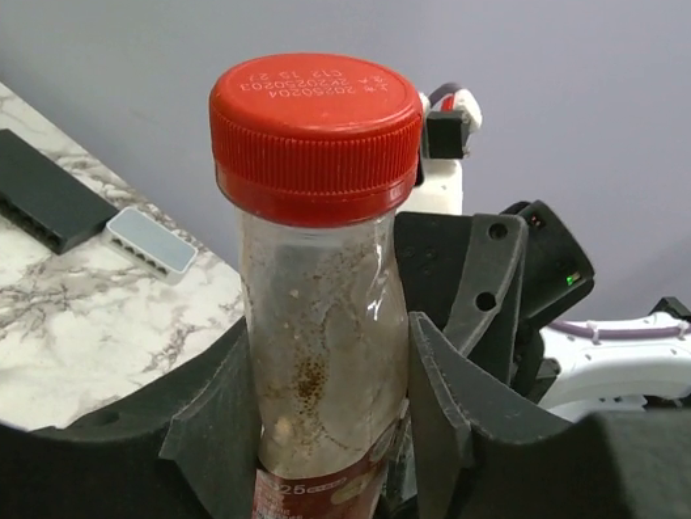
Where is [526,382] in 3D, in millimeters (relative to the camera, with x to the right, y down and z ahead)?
(117, 79, 328)

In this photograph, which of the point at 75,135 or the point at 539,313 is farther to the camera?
the point at 75,135

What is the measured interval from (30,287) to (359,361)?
1.589ft

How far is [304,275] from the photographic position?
0.363ft

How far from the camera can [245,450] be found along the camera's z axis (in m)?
0.115

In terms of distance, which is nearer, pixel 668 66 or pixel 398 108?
pixel 398 108

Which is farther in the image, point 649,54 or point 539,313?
point 649,54

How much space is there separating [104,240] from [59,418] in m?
0.244

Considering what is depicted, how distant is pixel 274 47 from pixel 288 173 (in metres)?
0.639

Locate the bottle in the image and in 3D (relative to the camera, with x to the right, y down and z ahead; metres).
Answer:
(321,332), at (-0.006, 0.017, 0.118)

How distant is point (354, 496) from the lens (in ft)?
0.475

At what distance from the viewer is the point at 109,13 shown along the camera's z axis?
69.5cm

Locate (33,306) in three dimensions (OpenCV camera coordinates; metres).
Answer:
(-0.293, 0.044, 0.487)

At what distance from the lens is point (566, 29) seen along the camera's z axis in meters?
0.605

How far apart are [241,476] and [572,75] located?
65.4 cm

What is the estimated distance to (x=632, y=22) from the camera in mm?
589

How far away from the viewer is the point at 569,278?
282 millimetres

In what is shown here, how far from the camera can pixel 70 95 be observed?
0.746m
